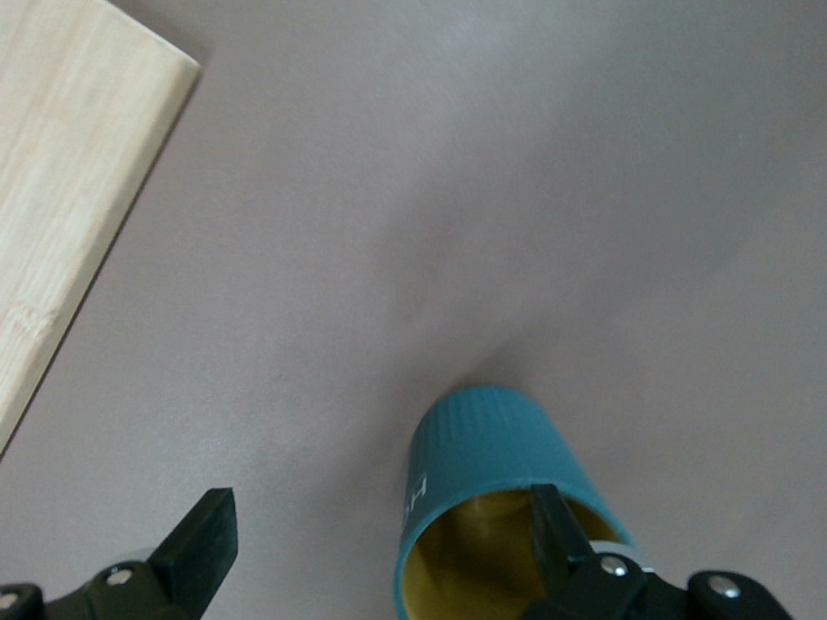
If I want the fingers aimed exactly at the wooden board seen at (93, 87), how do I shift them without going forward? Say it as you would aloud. Left: thirteen centimetres / up: fifteen centimetres
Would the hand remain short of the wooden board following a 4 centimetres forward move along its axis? Yes
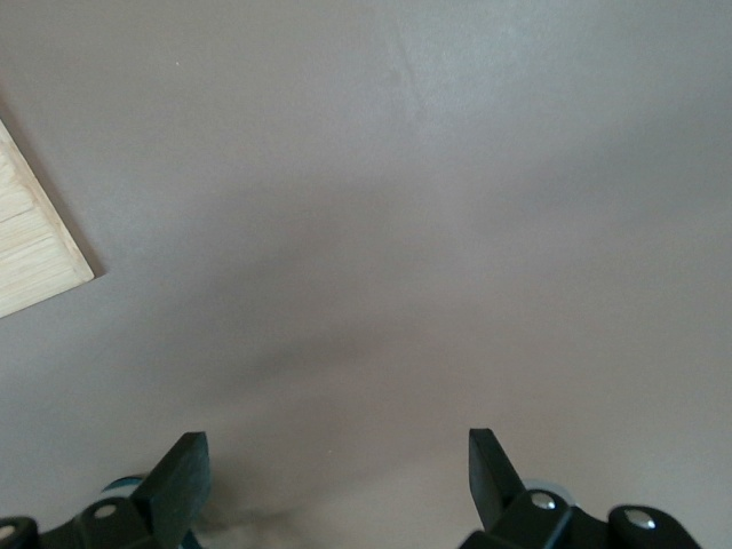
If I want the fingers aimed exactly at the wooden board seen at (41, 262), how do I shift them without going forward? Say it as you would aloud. Left: twenty-four centimetres / up: five centimetres
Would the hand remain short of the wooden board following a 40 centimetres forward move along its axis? No
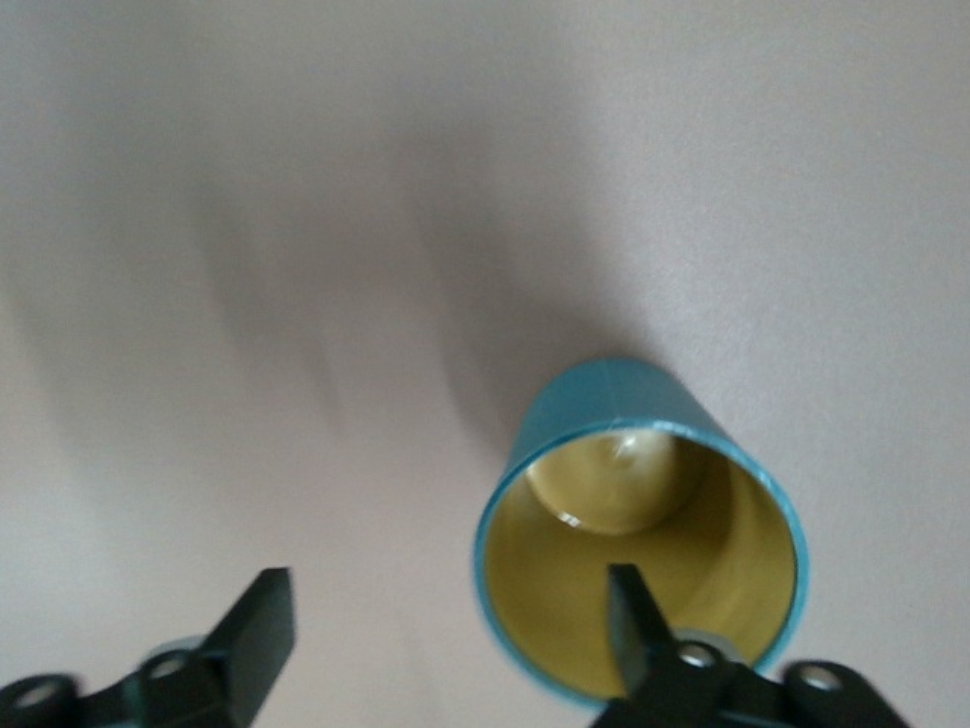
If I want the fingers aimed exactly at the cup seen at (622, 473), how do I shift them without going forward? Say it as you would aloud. Right: six centimetres / up: one centimetre
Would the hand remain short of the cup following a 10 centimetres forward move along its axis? No
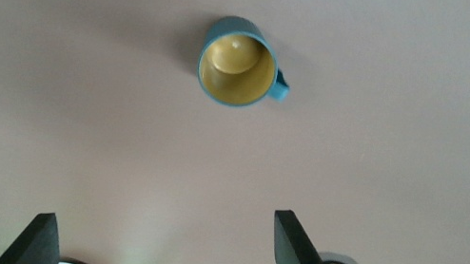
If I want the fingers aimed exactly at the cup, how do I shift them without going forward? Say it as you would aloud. Right: seven centimetres / up: four centimetres
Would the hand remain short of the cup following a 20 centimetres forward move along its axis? Yes
